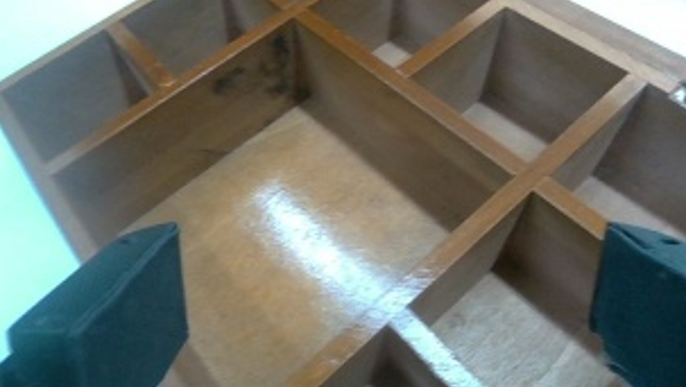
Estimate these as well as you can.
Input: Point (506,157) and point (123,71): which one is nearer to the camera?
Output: Point (506,157) is in front.
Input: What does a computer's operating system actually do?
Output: It manages the computer's hardware and lets other programs run and share its resources.
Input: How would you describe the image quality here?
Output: Soft and slightly blurry, with bright glare
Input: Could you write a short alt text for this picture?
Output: Two dark gripper fingers hover over an empty wooden tray divided into compartments.
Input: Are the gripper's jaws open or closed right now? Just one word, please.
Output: Open
